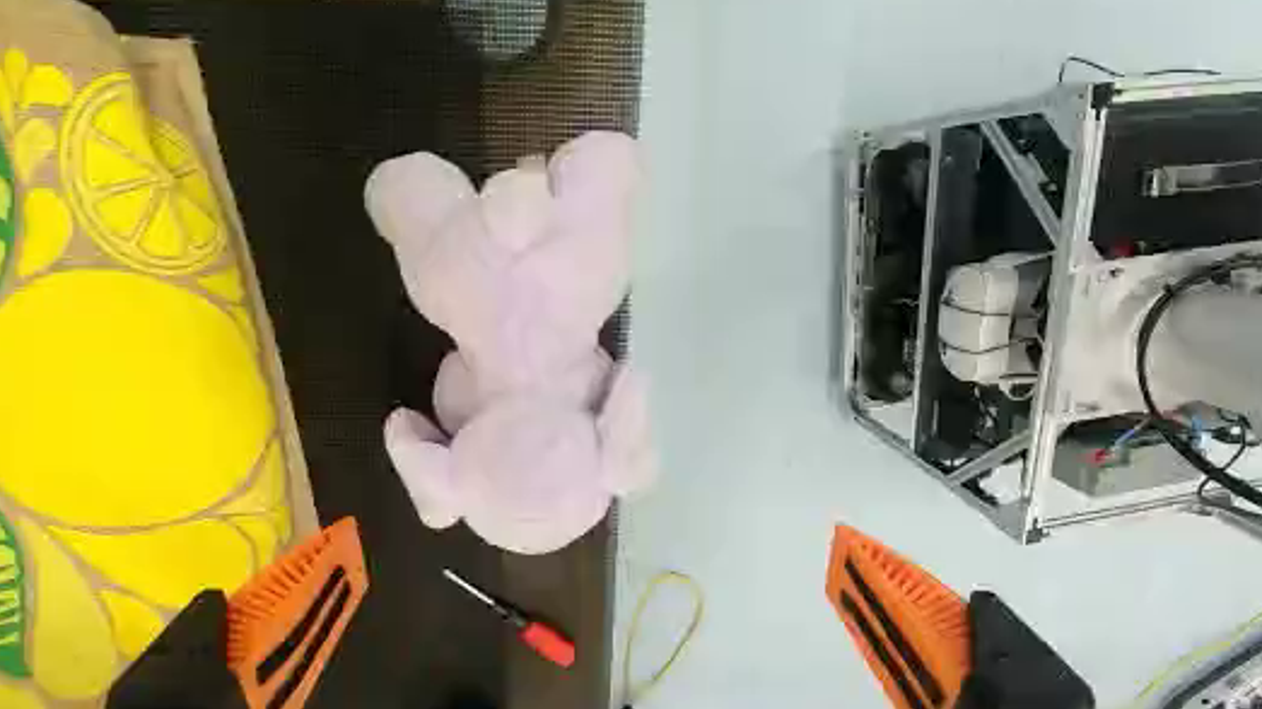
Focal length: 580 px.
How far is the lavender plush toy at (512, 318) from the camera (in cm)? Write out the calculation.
True size ≈ 23.3 cm
Opposite edges: (501, 174), (531, 554)
Apparent size = sqrt((531 - 501)^2 + (554 - 174)^2) = 381 px
Distance = focal length * true size / apparent size = 580 * 23.3 / 381 = 35.5 cm
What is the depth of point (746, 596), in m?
1.40
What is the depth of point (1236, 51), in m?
1.05
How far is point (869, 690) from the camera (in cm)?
155.4
